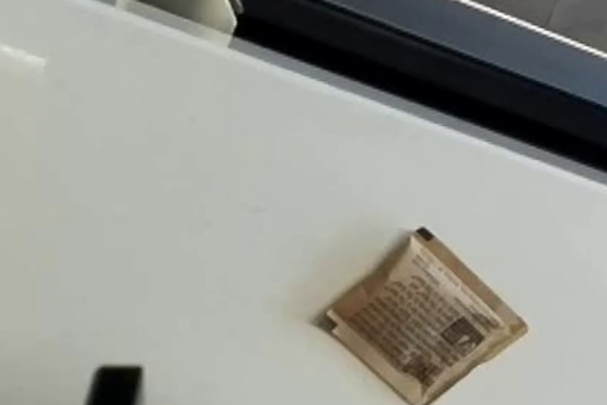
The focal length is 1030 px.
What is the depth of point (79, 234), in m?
0.35
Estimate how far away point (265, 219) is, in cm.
35.5
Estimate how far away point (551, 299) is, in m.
0.38
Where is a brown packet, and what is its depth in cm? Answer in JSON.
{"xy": [425, 318], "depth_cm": 37.0}
